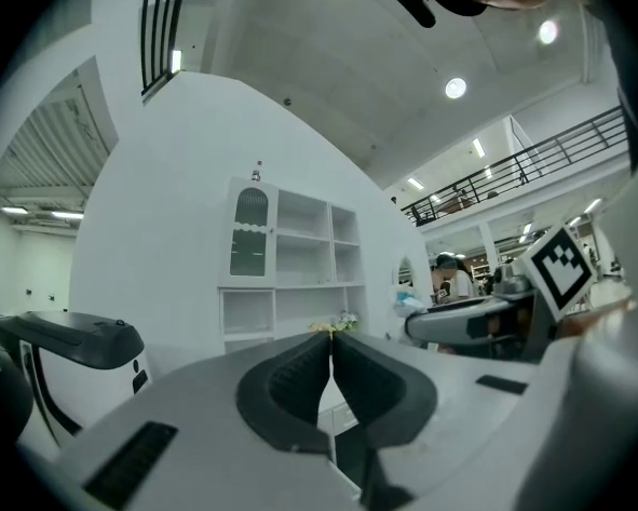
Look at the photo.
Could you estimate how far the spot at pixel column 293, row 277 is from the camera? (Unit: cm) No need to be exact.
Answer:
122 centimetres.
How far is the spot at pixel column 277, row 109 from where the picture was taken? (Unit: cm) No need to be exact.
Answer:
153 centimetres.
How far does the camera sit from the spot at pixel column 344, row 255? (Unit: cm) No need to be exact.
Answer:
143 centimetres.
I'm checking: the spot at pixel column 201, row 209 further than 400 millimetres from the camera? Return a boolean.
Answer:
True
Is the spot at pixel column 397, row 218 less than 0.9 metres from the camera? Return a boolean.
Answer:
False
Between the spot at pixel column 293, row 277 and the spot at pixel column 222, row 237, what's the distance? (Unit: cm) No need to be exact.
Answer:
58 centimetres.
